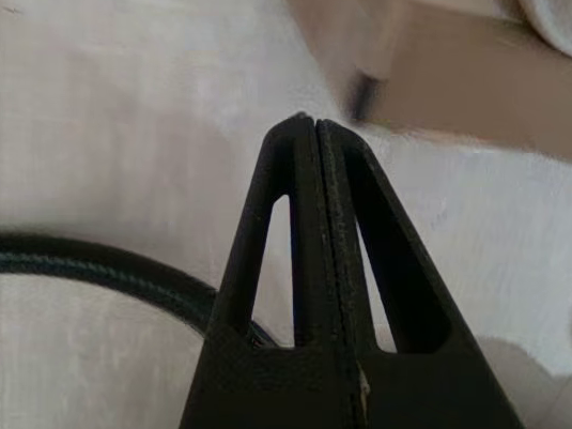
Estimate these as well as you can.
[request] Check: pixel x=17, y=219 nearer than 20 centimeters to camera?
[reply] No.
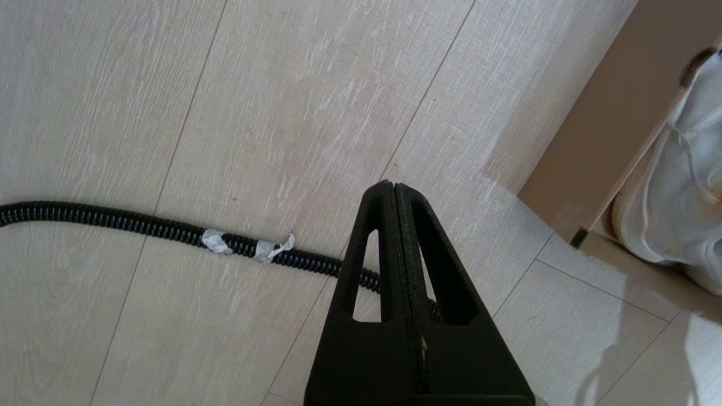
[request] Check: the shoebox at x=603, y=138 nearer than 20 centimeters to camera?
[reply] No.
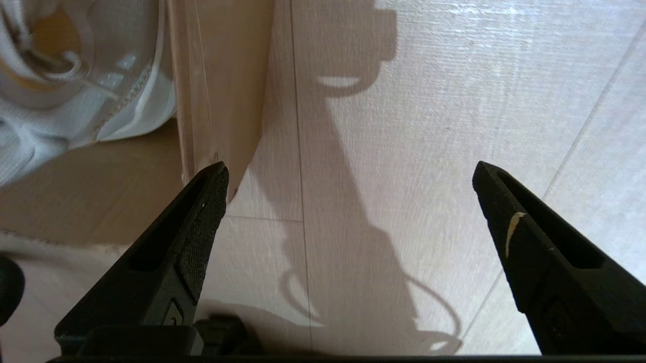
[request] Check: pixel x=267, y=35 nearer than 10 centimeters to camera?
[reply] No.
